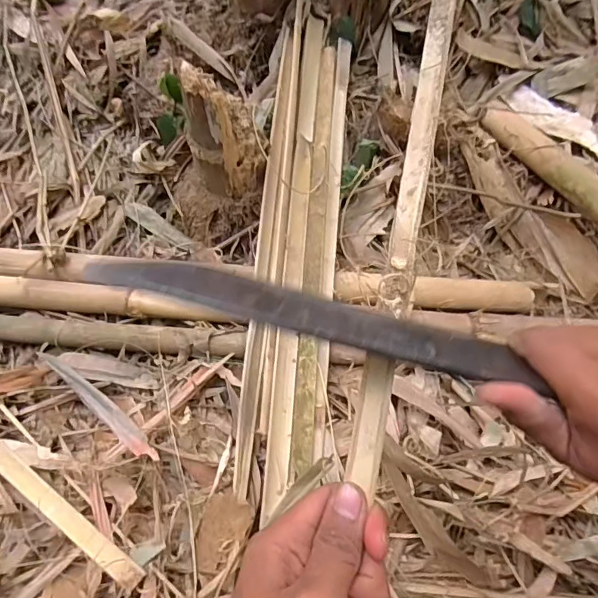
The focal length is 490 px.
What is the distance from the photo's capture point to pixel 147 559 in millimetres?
551

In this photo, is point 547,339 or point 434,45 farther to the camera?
point 434,45

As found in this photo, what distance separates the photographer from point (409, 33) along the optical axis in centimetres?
88.9

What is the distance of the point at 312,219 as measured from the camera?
28.92 inches

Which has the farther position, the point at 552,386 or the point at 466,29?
the point at 466,29

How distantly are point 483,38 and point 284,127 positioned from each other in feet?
1.438

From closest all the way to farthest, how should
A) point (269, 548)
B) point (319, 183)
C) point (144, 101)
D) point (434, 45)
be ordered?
point (269, 548) < point (434, 45) < point (319, 183) < point (144, 101)

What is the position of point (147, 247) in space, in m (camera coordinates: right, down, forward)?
(-0.248, -0.084, 0.796)

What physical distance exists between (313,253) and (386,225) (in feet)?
0.475

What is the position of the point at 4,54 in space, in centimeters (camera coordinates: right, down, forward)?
(-63.5, -52.6, 104.8)

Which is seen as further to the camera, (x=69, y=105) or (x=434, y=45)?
(x=69, y=105)

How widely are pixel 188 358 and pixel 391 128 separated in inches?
17.78

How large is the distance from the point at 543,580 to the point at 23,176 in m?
1.012

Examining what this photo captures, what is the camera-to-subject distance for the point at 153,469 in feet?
1.906

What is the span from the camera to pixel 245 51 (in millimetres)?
891

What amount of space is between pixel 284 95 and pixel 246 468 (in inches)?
22.61

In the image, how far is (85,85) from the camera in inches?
39.20

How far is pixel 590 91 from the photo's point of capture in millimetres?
845

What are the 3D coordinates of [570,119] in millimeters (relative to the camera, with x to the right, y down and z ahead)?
(470, -310, 842)

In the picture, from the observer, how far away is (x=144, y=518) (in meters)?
0.589

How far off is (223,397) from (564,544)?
453 millimetres

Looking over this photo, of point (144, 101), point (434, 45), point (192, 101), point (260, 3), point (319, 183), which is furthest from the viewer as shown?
point (144, 101)

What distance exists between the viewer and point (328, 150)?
0.767 meters
